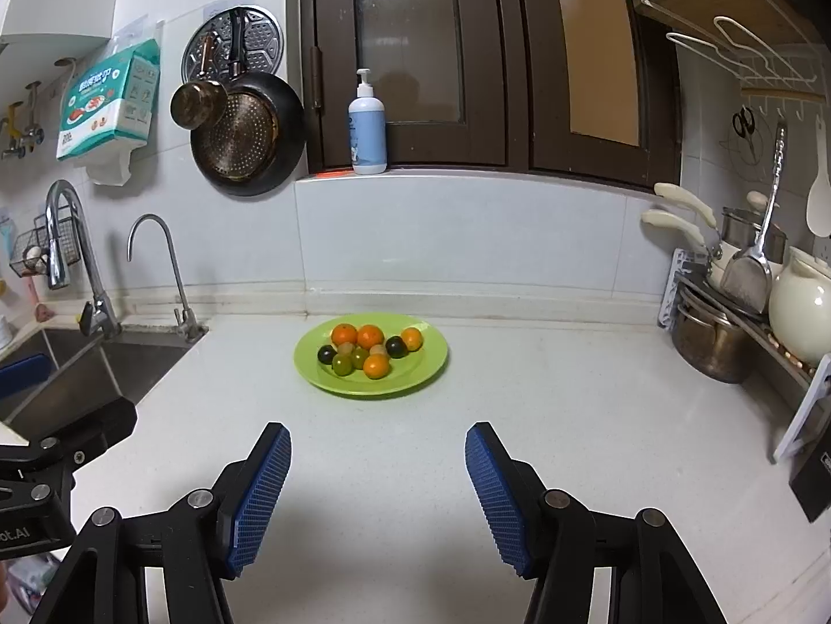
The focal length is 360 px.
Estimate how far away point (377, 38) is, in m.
0.47
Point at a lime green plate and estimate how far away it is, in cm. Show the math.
Pixel: (409, 372)
Edge pixels: (294, 354), (447, 354)
Apparent size = 447 - 294 = 153 px
True size ≈ 21.2 cm
Depth = focal length * true size / apparent size = 360 * 21.2 / 153 = 49.9 cm
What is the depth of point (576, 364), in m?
0.46
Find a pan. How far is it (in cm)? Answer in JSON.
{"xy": [252, 147], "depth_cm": 48.1}
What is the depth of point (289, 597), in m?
0.21
